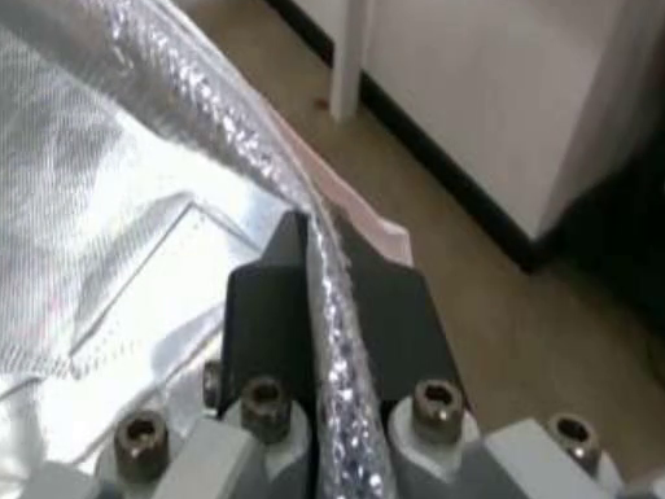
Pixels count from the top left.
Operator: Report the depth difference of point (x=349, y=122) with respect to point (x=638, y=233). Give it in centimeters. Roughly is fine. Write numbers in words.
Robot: nineteen centimetres
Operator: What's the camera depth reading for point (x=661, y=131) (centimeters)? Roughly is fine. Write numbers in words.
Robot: one hundred three centimetres
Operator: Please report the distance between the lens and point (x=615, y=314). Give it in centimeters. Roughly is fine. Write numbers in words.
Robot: one hundred twelve centimetres
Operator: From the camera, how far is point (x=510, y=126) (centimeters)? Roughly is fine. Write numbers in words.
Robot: one hundred nine centimetres
